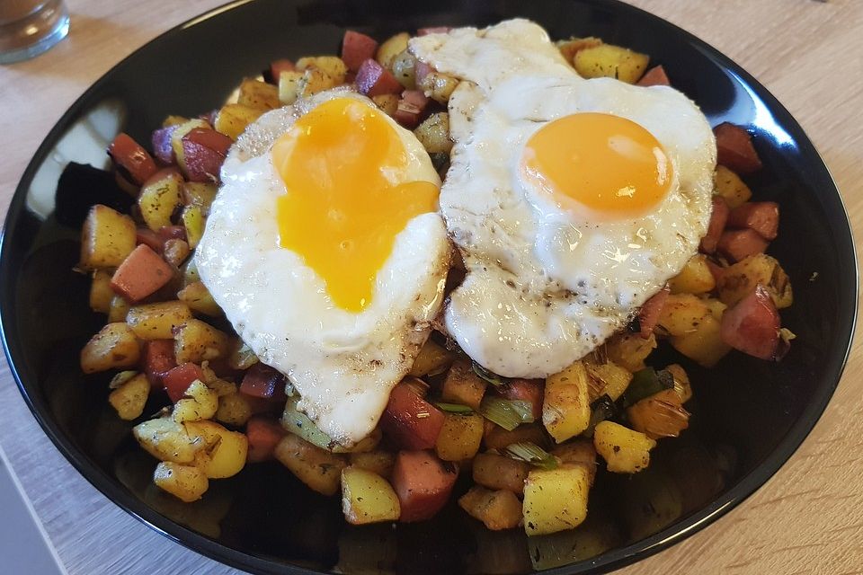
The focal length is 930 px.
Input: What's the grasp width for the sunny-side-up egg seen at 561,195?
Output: I'd say 86 mm.
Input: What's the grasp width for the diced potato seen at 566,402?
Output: I'd say 14 mm.
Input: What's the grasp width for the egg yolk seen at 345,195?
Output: I'd say 52 mm.
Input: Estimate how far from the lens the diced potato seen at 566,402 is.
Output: Roughly 277 mm.
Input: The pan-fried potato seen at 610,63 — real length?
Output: around 28 mm
